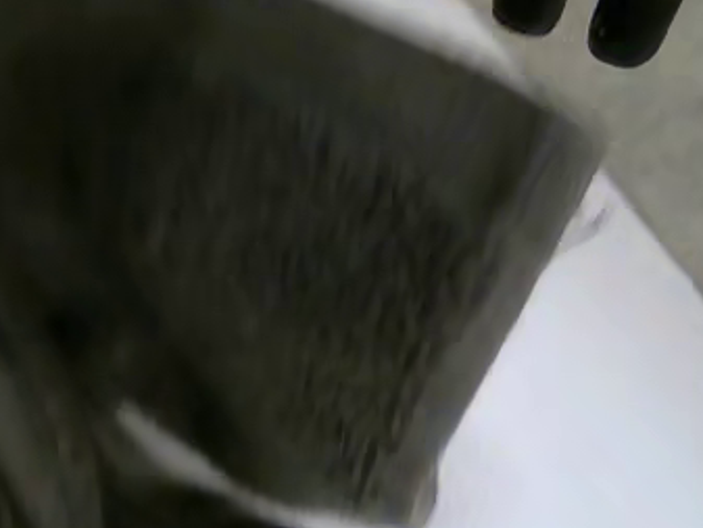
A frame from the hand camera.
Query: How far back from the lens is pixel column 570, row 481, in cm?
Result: 42.6 centimetres.
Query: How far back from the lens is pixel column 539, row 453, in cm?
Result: 42.5 centimetres.
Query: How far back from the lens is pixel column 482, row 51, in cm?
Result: 80.3 centimetres.
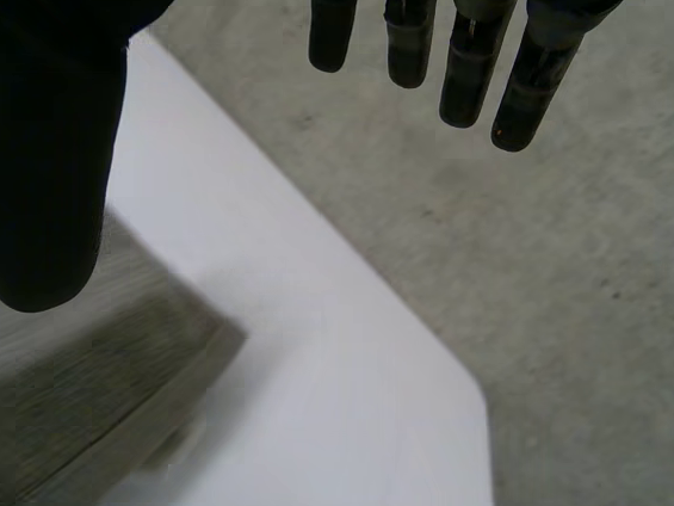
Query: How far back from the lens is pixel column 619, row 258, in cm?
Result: 56.8 centimetres.
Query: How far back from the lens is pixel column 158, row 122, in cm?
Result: 50.0 centimetres.
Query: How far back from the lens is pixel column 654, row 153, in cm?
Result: 52.9 centimetres.
